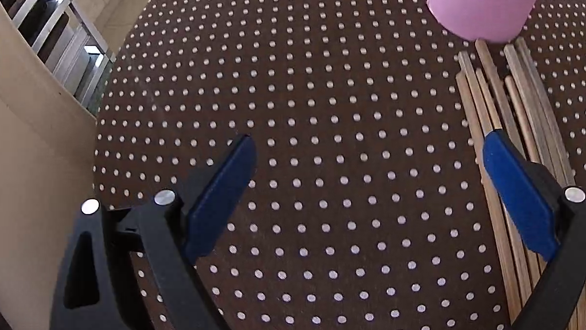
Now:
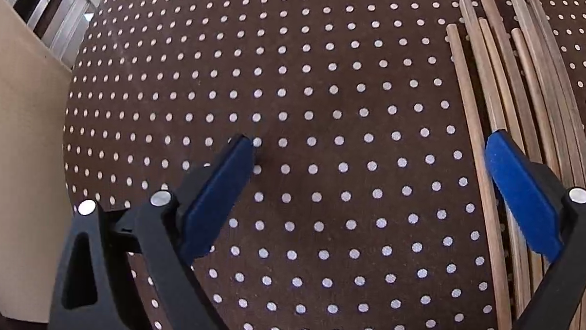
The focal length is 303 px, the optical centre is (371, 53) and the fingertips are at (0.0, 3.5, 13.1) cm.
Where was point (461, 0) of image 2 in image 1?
[460, 54]
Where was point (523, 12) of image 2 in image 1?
[514, 61]
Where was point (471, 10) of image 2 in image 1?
[468, 63]
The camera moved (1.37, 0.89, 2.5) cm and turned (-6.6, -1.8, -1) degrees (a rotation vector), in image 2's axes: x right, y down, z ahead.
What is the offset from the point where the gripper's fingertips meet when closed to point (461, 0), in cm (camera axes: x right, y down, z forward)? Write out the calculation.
Match in image 1: (460, 54)
Lens distortion: too large to triangulate
Estimated depth ≈ 14.5 cm
Right of the camera ≈ 4.5 cm
Down from the camera ≈ -2.6 cm
From the fingertips = (right, down, depth) − fingertips = (4.5, -2.6, 14.5) − (0.0, 3.5, 13.1) = (4.5, -6.1, 1.4) cm
If I closed now, would that point be between the fingertips? no
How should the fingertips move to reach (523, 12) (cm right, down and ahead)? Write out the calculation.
Match in image 1: (514, 61)
Lens distortion: too large to triangulate
Estimated depth ≈ 14.4 cm
Right of the camera ≈ 8.0 cm
Down from the camera ≈ -2.1 cm
From the fingertips = (right, down, depth) − fingertips = (8.0, -2.1, 14.4) − (0.0, 3.5, 13.1) = (8.0, -5.6, 1.3) cm
If I closed now, would that point be between the fingertips? no
